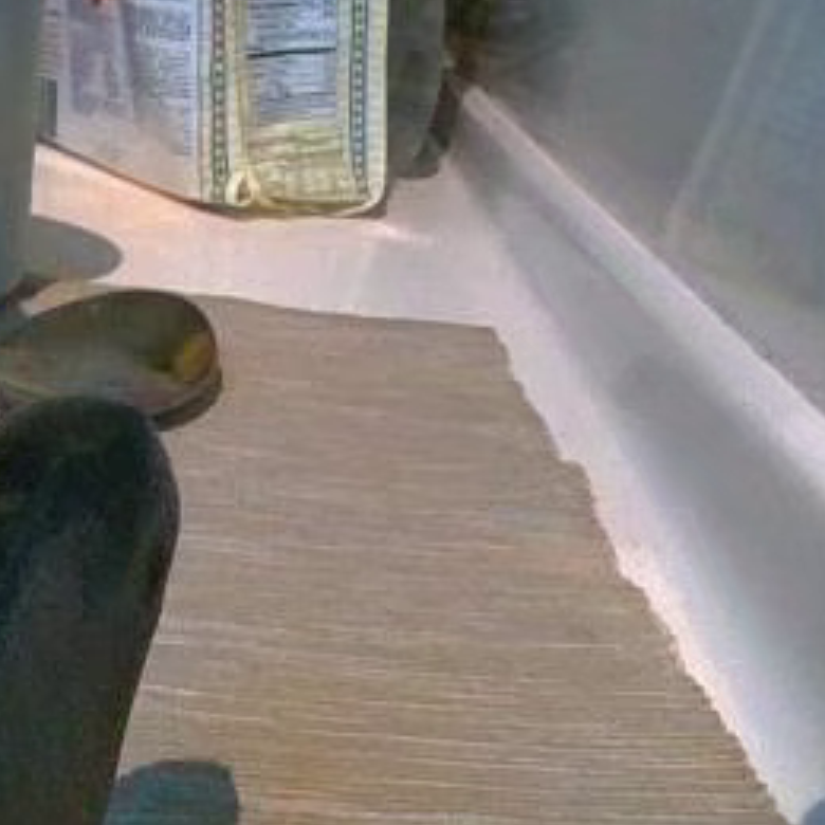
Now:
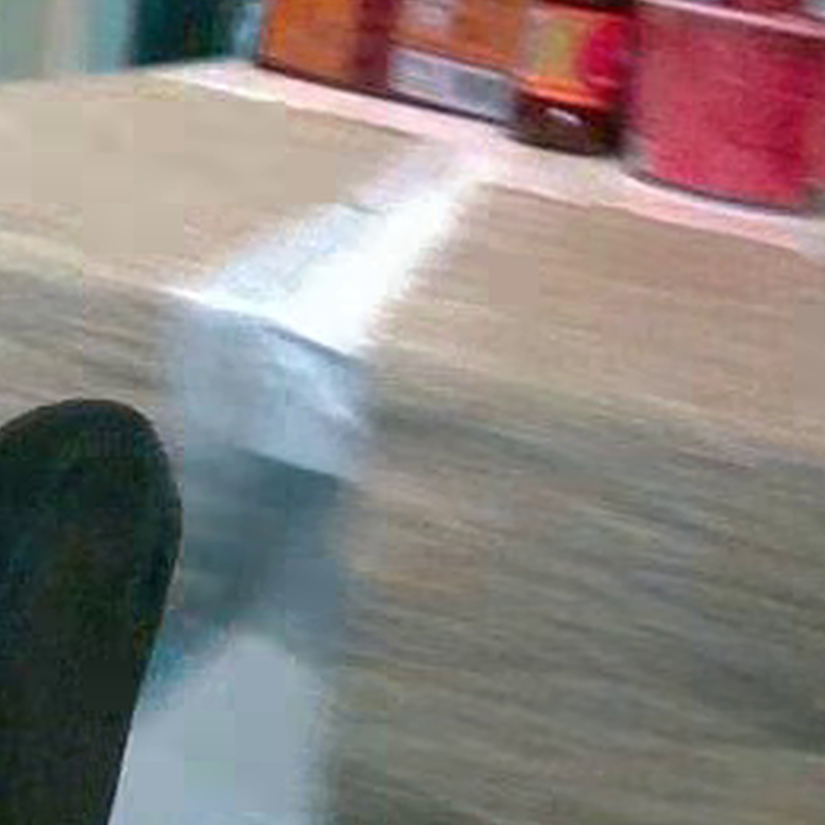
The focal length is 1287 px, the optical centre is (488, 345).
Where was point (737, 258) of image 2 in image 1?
out of view
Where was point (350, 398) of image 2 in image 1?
out of view
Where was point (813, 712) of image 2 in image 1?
out of view
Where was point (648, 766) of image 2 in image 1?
out of view
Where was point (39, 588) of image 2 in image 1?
on the gripper
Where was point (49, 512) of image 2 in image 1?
on the gripper
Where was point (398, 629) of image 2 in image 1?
out of view
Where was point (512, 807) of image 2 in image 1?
out of view
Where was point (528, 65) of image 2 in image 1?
out of view
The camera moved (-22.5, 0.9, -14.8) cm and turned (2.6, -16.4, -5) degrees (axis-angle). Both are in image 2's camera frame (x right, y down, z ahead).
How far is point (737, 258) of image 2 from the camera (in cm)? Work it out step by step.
Same point in image 1: out of view, so can't triangulate
Estimated depth: about 44.8 cm
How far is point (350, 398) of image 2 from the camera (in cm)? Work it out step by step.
Same point in image 1: out of view, so can't triangulate
Estimated depth: about 29.0 cm
